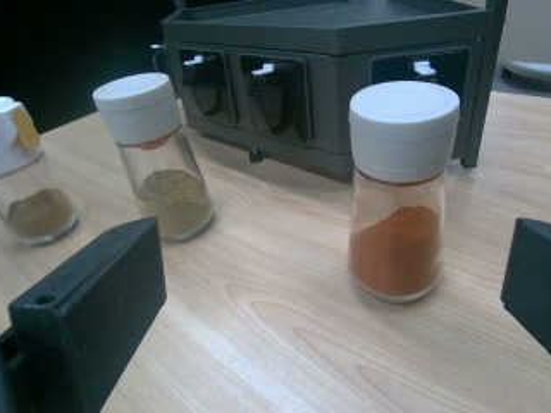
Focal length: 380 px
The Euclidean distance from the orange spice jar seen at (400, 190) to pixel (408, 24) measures 167 millimetres.
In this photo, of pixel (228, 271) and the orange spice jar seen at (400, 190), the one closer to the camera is the orange spice jar seen at (400, 190).
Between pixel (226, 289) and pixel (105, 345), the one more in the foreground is pixel (105, 345).
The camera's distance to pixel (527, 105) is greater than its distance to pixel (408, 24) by 184 millimetres.
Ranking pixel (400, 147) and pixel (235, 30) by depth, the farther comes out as pixel (235, 30).
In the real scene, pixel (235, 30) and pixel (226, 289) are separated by 252 millimetres, point to point.
